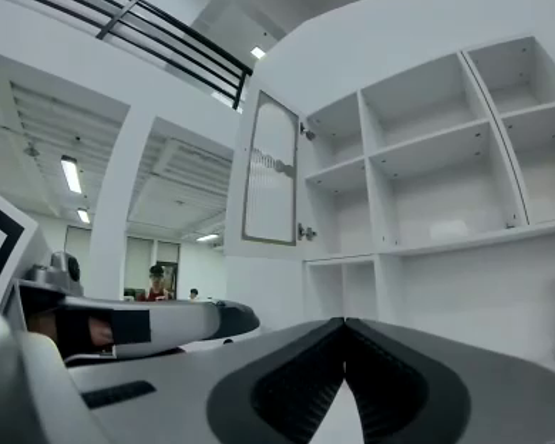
(1) At what distance from the camera does the surface at (379, 309) appear?
Solution: 52.6 cm.
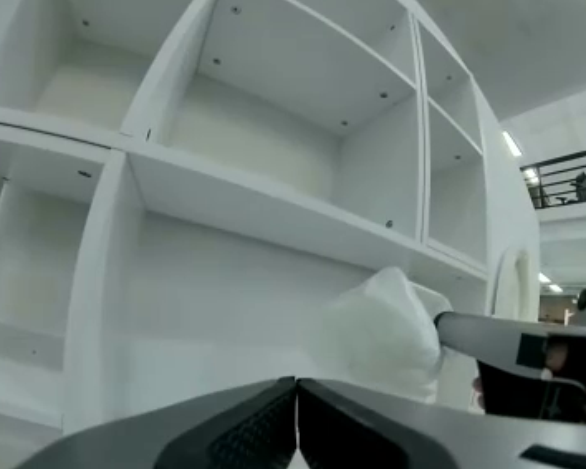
(2) At what distance from the camera does the surface at (192, 352) appear?
Solution: 42.1 cm.
